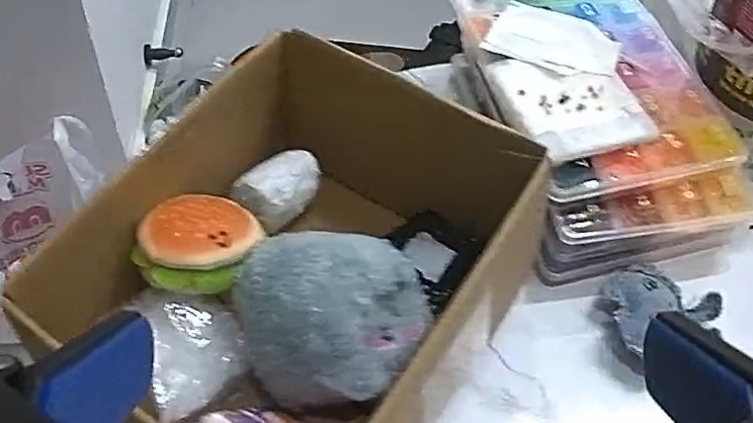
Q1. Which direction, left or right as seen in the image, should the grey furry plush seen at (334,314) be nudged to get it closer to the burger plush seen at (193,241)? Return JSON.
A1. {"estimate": "left"}

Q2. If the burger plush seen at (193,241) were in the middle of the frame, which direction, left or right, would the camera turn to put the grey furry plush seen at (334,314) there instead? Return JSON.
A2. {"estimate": "right"}

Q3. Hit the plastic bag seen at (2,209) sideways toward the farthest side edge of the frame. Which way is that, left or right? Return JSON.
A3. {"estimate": "right"}

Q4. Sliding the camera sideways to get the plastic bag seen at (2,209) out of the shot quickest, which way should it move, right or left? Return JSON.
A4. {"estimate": "right"}

